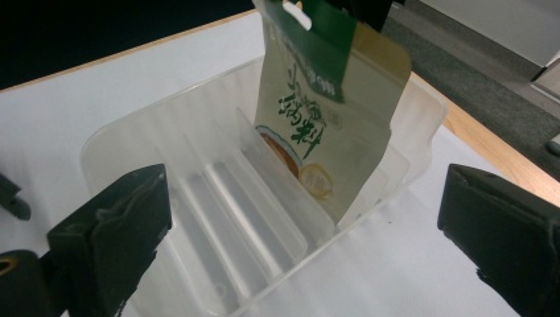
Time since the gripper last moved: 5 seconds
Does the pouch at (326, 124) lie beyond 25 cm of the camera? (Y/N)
N
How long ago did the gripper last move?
5 seconds ago.
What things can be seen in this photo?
There is a clear plastic container, a green and beige packet with printed characters, a white tabletop with a wooden edge, dark gripper fingers and a grey floor.
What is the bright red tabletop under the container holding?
The tabletop is white, not red; it holds a container with a packet in it.
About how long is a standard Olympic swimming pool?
A standard Olympic swimming pool is 50 metres long.
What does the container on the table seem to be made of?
It seems to be made of translucent plastic.
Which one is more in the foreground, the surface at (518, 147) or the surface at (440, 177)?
The surface at (440, 177)
